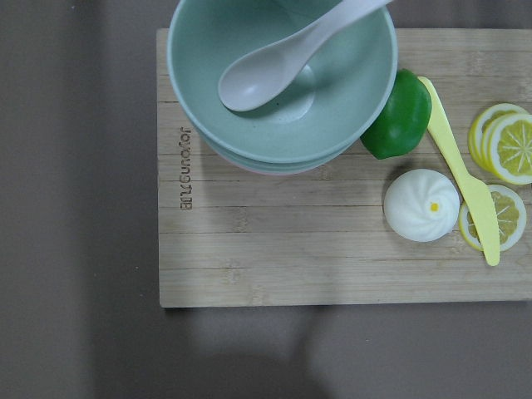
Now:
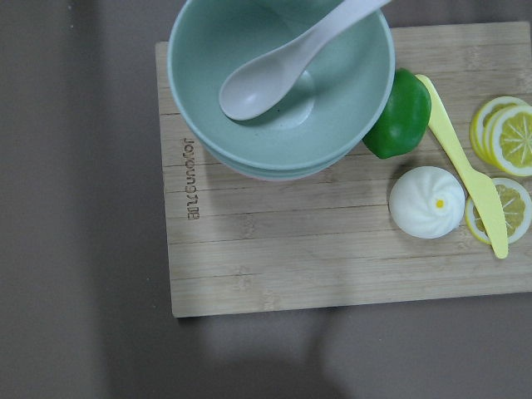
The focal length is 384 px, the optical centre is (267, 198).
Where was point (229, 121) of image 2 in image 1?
[227, 112]
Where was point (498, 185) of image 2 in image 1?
[493, 192]
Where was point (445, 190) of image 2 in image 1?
[440, 194]
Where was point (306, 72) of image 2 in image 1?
[307, 67]
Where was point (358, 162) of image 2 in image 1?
[355, 161]
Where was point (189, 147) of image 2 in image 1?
[186, 136]
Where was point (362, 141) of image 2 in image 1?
[360, 140]
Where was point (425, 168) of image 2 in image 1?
[421, 171]
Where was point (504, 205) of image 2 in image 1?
[498, 213]
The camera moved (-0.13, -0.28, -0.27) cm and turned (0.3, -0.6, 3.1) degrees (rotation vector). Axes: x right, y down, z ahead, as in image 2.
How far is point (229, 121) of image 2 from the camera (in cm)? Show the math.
In image 1: (227, 112)
Lens distortion: small
Corrected for the turn = (227, 112) rotated by (-0.3, 0.6, -3.1) degrees = (227, 116)
Disparity in y = 116 - 121 = -5 px, too small to triangulate
Estimated depth: about 26.8 cm
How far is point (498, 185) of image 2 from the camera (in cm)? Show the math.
In image 1: (493, 192)
Lens distortion: small
Corrected for the turn = (493, 192) rotated by (-0.3, 0.6, -3.1) degrees = (498, 182)
Disparity in y = 182 - 185 = -3 px, too small to triangulate
Estimated depth: about 33.2 cm
